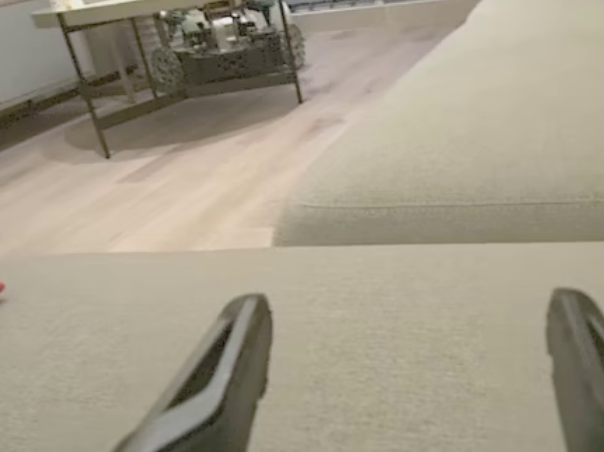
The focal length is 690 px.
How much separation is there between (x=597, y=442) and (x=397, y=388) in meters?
0.249

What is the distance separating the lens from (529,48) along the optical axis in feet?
3.376

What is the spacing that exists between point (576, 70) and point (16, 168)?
2.033 metres

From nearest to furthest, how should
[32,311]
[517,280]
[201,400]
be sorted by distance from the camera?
[201,400], [517,280], [32,311]

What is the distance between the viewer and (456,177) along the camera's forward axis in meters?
0.665

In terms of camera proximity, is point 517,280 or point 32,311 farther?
point 32,311

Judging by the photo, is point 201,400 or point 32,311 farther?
point 32,311

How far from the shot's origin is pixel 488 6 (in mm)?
1731

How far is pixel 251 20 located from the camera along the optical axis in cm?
325.2

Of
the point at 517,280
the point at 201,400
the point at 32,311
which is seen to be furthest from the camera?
the point at 32,311

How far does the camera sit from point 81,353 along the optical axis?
0.426 metres

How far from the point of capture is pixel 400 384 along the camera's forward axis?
0.323 m

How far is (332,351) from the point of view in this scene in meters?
0.363

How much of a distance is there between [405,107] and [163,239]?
0.855 m

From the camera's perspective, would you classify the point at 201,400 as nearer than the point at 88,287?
Yes

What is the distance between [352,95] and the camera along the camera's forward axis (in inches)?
100.37

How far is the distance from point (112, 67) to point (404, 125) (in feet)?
9.329

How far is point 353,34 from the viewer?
151.86 inches

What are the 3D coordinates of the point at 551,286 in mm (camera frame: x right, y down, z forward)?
(145, 35, 386)

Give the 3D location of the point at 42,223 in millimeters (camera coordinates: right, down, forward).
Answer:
(-649, -4, 1862)

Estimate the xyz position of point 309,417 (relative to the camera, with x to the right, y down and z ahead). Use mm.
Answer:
(4, 88, 317)

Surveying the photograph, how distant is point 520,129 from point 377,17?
343.6 centimetres

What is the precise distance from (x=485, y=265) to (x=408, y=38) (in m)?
3.239
